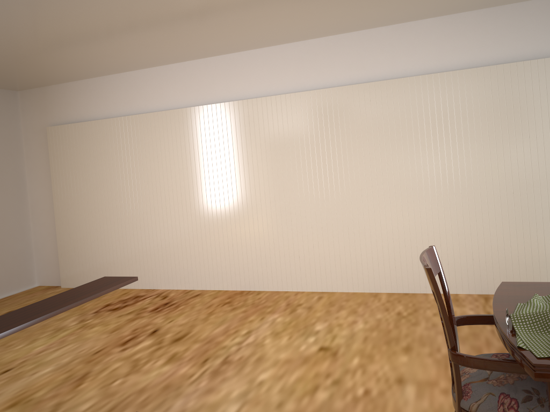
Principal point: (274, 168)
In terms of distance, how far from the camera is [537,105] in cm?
390

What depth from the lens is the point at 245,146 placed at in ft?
15.8

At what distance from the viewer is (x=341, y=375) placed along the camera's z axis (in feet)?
9.24

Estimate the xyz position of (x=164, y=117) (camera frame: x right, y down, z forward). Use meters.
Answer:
(-1.20, -0.54, 5.13)

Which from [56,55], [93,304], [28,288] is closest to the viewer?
[56,55]

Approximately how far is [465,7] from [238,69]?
2.19 metres

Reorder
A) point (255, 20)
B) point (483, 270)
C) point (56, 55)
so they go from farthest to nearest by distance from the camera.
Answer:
point (56, 55)
point (483, 270)
point (255, 20)

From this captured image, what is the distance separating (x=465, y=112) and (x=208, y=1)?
7.70 feet

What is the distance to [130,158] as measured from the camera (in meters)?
5.31

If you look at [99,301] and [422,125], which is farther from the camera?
[99,301]

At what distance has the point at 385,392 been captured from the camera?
2.57 metres

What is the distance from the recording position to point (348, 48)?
14.7ft

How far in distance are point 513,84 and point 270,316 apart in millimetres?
2804

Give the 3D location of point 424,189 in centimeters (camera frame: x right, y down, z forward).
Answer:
(133, 19, 423)

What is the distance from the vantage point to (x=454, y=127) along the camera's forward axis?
4.13 m

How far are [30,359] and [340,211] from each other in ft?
9.22

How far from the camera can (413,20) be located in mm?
4235

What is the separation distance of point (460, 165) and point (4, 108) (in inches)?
204

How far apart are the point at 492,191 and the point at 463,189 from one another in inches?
9.0

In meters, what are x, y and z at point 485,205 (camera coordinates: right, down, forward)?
(1.80, 0.32, 4.06)

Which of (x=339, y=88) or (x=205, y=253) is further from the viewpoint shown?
(x=205, y=253)

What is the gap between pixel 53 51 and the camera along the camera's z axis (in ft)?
14.0

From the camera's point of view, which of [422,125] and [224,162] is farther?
[224,162]
